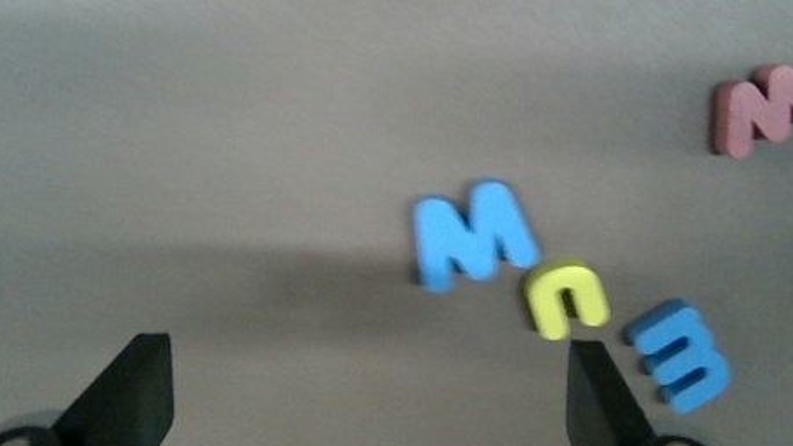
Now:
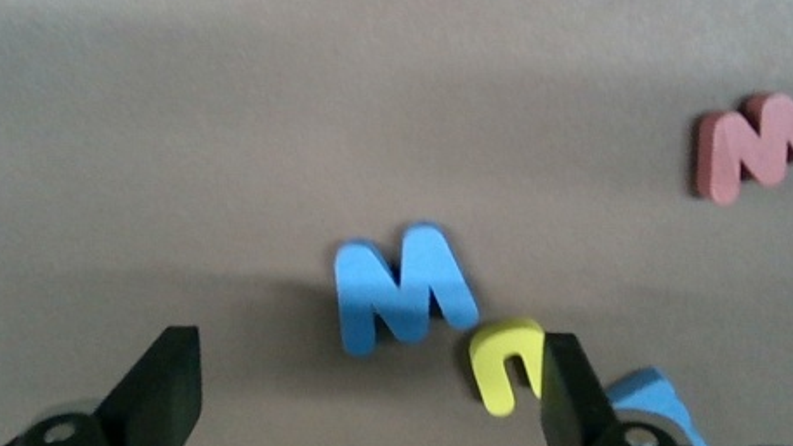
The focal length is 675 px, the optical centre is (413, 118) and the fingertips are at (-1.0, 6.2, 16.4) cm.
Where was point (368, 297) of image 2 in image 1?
[445, 241]
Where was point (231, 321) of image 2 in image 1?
[300, 274]
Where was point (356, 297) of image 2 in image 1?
[435, 241]
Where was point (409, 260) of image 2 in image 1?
[478, 211]
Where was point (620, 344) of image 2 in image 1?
[652, 279]
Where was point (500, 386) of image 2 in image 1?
[553, 316]
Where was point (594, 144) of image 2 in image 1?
[629, 110]
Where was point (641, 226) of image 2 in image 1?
[668, 178]
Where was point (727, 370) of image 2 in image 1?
[742, 298]
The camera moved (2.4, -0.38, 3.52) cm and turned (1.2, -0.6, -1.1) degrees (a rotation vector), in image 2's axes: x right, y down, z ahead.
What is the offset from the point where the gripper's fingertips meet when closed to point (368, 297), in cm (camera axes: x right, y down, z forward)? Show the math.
Match in image 1: (445, 241)
Lens distortion: small
Corrected for the turn = (445, 241) rotated by (-1.2, 0.6, 1.1) degrees = (450, 256)
Parallax in x = 450 − 368 = 82 px
Pixels from centre = 450 − 413 = 37 px
Depth = (focal length × move right − pixels from centre × move ahead) / parallax = (675 × 2.4 − 37 × 3.52) / 82 = (1620 − 130.24) / 82 = 1489.76 / 82 = 18.2 cm
Right of the camera = (x − centre x) × depth / focal length = (368 − 413) × 18.2 / 675 = -1.2 cm
Down from the camera = (y − centre y) × depth / focal length = (297 − 118) × 18.2 / 675 = 4.8 cm
Offset = (right, down, depth) − fingertips = (-1.2, 4.8, 18.2) − (-1.0, 6.2, 16.4) = (-0.2, -1.4, 1.8) cm
Would closing now pinch that exact spot? no
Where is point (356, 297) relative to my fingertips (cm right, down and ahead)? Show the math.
Match in image 1: (435, 241)
Lens distortion: small
Corrected for the turn = (435, 241) rotated by (-1.2, 0.6, 1.1) degrees = (440, 256)
Parallax in x = 440 − 356 = 84 px
Pixels from centre = 440 − 413 = 27 px
Depth = (focal length × move right − pixels from centre × move ahead) / parallax = (675 × 2.4 − 27 × 3.52) / 84 = (1620 − 95.04) / 84 = 1524.96 / 84 = 18.2 cm
Right of the camera = (x − centre x) × depth / focal length = (356 − 413) × 18.2 / 675 = -1.5 cm
Down from the camera = (y − centre y) × depth / focal length = (297 − 118) × 18.2 / 675 = 4.8 cm
Offset = (right, down, depth) − fingertips = (-1.5, 4.8, 18.2) − (-1.0, 6.2, 16.4) = (-0.5, -1.4, 1.8) cm
Would closing now pinch that exact spot? no
